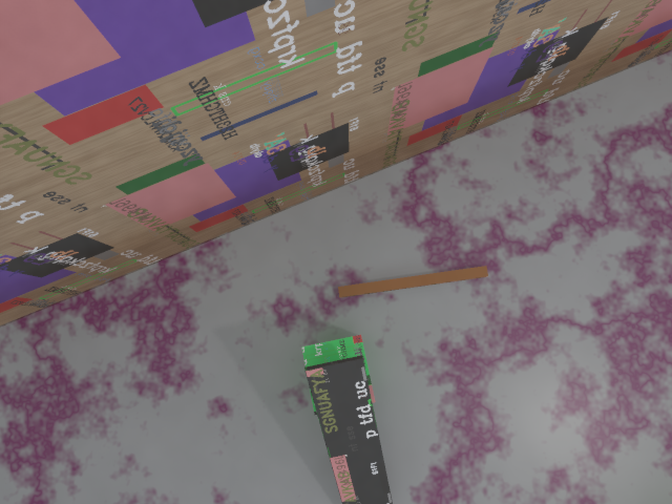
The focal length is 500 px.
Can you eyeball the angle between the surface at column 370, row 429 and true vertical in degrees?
52 deg
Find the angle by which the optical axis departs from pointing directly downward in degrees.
10 deg
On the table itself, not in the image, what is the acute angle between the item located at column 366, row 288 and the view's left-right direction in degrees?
8 deg
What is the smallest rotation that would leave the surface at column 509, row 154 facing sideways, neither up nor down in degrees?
90 deg
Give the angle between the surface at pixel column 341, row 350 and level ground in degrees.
0 deg
